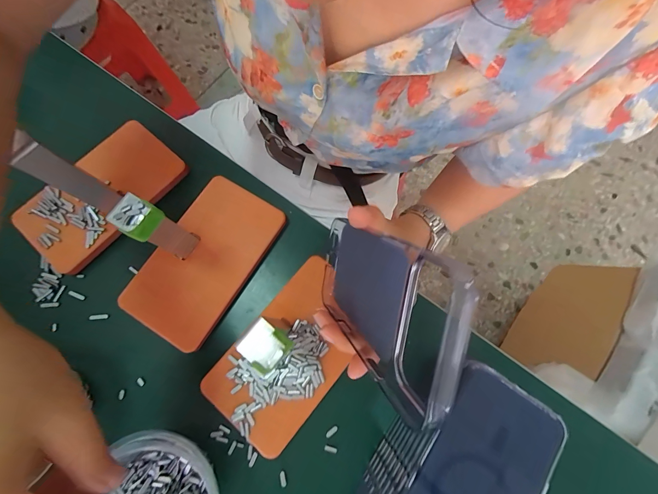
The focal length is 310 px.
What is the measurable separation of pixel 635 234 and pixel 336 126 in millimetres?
1368

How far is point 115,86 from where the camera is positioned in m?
0.422

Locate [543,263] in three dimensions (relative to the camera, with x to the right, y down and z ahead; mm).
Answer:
(750, 57, 1087)

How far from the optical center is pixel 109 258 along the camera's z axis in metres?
0.355

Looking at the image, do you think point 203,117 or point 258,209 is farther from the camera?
point 203,117

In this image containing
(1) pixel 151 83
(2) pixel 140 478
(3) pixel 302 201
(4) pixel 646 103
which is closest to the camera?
(4) pixel 646 103

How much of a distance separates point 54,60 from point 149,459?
0.381 meters

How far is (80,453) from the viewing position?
163 mm

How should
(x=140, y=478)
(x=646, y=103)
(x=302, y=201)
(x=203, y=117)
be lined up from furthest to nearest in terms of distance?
(x=203, y=117)
(x=302, y=201)
(x=140, y=478)
(x=646, y=103)

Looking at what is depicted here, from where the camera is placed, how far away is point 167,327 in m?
0.311

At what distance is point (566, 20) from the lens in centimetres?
15.4

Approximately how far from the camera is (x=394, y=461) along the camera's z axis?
0.256m

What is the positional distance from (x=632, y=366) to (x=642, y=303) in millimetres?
140

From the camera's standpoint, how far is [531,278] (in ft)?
3.533

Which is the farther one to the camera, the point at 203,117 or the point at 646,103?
the point at 203,117

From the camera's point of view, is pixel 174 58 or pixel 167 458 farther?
pixel 174 58

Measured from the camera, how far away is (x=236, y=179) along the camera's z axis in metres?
0.356

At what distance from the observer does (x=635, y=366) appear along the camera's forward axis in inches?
21.65

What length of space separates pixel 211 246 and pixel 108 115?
0.868ft

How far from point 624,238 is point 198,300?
1.405m

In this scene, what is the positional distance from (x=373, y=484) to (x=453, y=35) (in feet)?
1.090

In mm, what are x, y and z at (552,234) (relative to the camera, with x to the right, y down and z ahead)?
(803, -45, 1116)

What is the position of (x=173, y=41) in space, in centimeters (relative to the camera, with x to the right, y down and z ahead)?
(-63.2, -83.4, 122.6)
